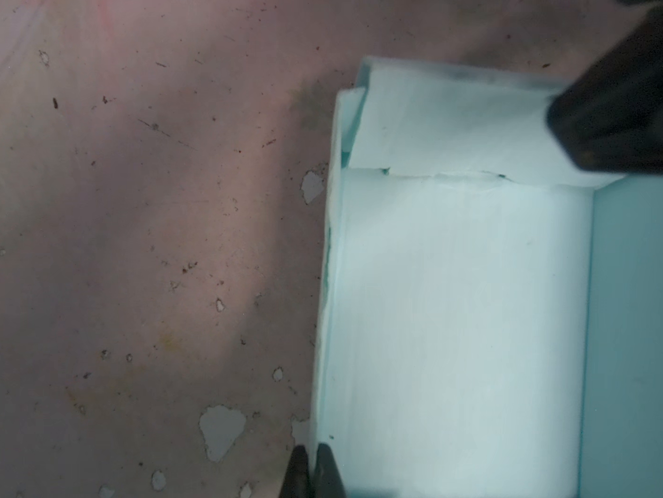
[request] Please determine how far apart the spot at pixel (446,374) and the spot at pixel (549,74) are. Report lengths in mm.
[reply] 122
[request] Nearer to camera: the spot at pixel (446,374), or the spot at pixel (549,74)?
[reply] spot at pixel (446,374)
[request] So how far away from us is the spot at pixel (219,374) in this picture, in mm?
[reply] 124
